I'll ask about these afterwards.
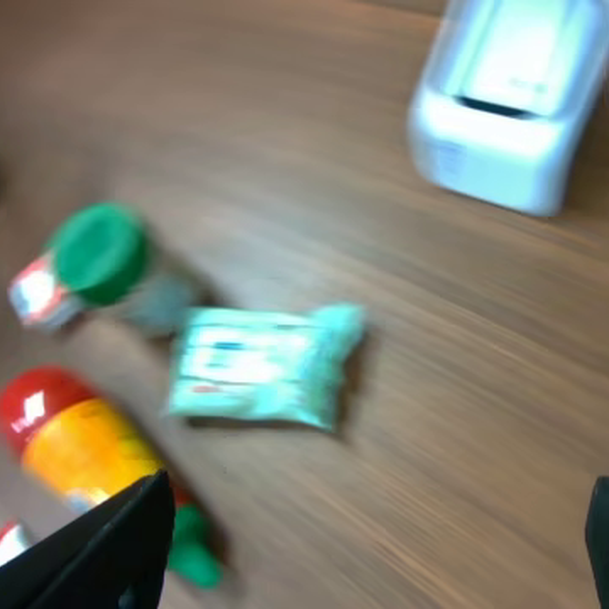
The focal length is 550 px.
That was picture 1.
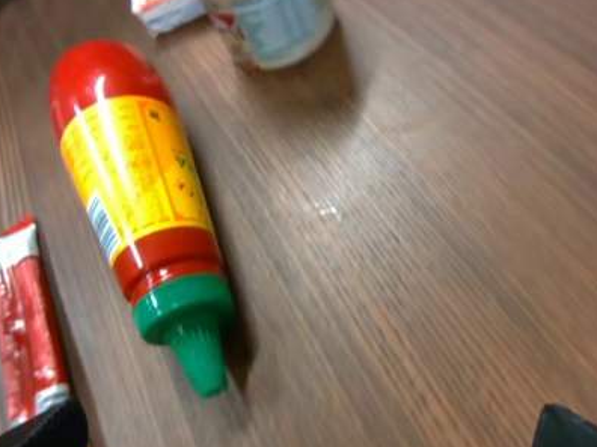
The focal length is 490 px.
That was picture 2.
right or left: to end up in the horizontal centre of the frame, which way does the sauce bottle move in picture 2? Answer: Right
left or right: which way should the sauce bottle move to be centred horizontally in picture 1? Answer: Right
